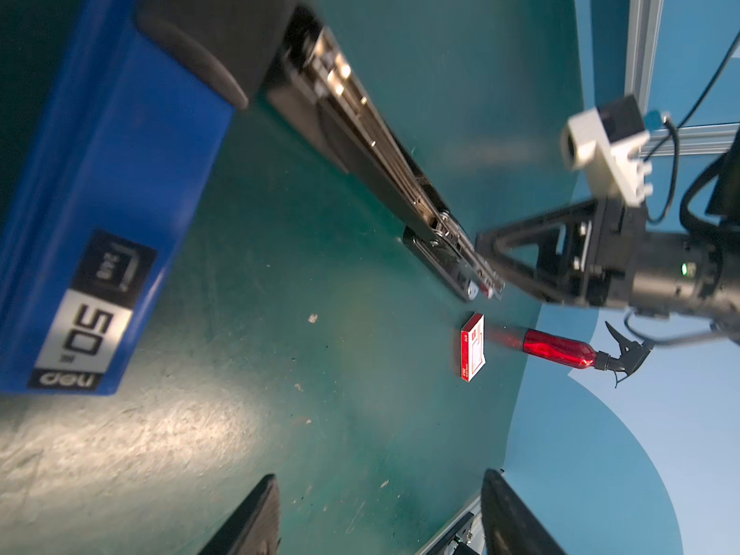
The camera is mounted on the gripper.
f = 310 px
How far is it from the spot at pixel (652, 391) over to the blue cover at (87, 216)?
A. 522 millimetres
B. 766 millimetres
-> B.
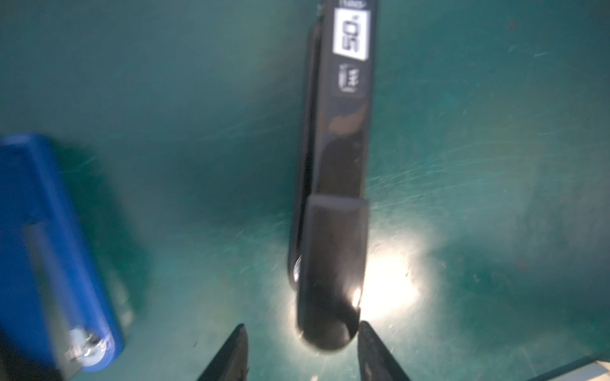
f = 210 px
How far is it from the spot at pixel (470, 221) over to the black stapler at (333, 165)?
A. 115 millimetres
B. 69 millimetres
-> A.
